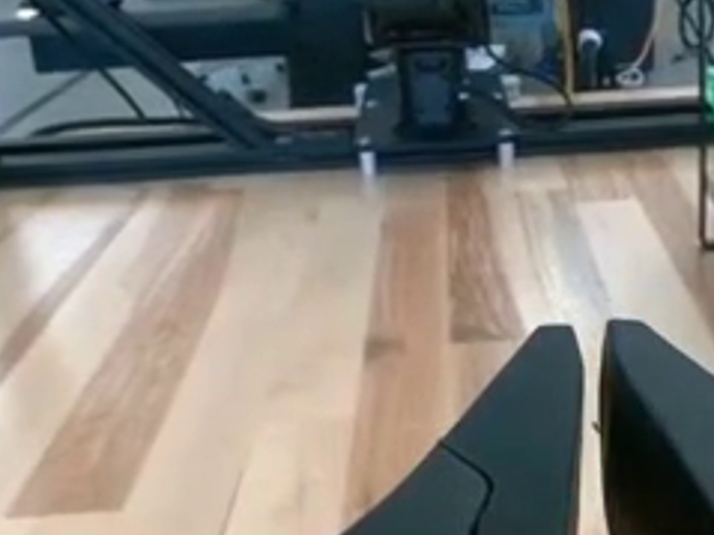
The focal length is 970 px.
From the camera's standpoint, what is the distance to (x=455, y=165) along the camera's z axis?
74.6cm

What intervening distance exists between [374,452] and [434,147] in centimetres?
37.8

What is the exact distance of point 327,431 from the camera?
43.5 cm

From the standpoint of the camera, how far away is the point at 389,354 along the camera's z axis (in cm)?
49.1

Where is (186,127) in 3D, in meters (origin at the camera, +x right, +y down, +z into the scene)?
(-0.145, -0.124, 0.861)

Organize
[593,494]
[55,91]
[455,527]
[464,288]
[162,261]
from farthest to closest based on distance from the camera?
1. [55,91]
2. [162,261]
3. [464,288]
4. [593,494]
5. [455,527]

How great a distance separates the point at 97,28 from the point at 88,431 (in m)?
0.407

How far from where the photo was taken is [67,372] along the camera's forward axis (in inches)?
20.25

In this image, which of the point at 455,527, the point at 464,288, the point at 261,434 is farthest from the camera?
the point at 464,288

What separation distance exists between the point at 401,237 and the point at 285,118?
0.976 feet

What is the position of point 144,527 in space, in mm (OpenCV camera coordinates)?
(-79, 99, 393)

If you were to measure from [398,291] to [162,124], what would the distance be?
398 millimetres

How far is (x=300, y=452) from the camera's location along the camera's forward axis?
0.424 m

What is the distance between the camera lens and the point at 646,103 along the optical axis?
811mm

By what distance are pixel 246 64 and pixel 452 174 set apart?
54.9 cm

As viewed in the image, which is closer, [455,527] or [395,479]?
[455,527]

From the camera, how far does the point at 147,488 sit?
16.34 inches

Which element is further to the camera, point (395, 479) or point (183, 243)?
point (183, 243)

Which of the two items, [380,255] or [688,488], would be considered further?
[380,255]

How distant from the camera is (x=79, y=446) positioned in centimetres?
45.0

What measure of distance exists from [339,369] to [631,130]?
0.385m

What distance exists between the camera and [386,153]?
759 mm

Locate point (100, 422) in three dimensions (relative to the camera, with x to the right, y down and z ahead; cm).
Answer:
(-11.4, 7.0, 46.5)
